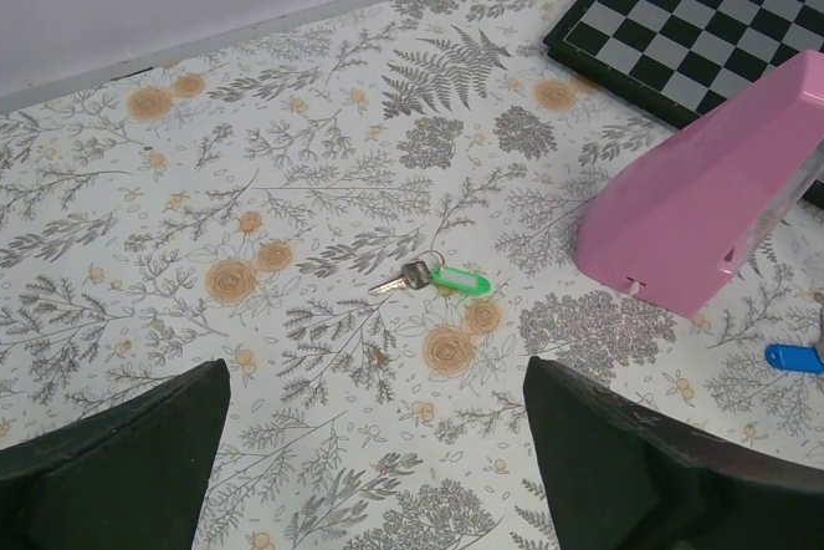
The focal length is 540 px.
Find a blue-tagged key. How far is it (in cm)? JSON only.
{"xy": [791, 357], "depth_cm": 43.0}
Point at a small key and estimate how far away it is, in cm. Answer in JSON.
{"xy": [413, 279], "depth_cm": 44.0}
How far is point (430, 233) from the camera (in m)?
0.459
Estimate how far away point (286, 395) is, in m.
0.399
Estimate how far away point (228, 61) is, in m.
0.519
